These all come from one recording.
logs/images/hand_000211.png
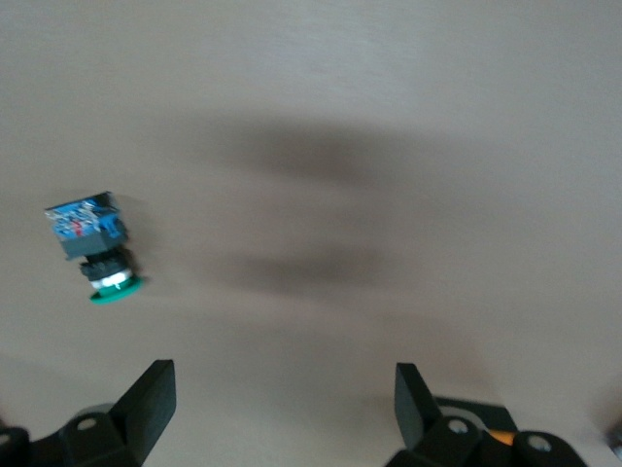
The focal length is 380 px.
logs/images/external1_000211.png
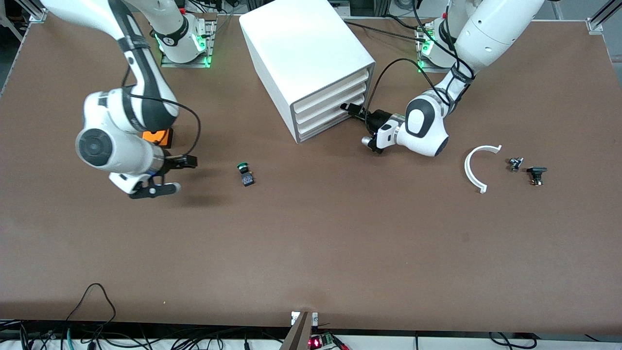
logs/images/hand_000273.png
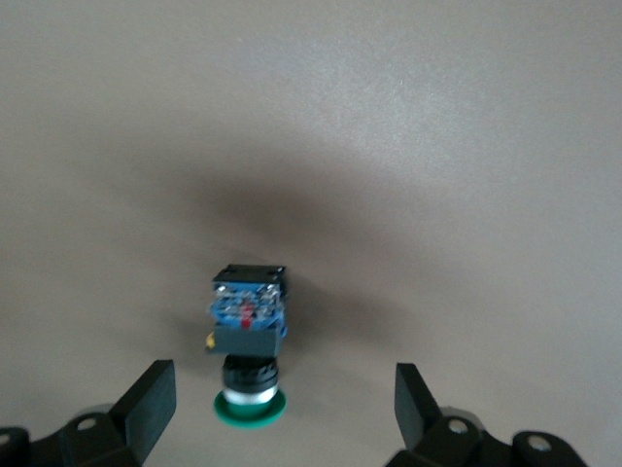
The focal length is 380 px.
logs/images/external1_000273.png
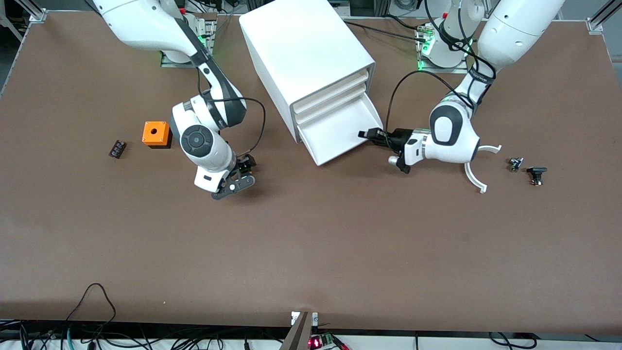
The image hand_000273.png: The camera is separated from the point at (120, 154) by 191mm.
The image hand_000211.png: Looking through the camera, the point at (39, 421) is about 372mm away.
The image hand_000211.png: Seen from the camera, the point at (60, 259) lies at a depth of 306mm.
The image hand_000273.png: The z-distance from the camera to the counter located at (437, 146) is 185mm.
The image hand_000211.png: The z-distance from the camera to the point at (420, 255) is 287mm.
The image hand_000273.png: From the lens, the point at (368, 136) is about 185mm away.
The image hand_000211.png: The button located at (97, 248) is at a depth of 267mm.
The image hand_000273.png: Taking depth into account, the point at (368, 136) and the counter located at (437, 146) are 34mm apart.
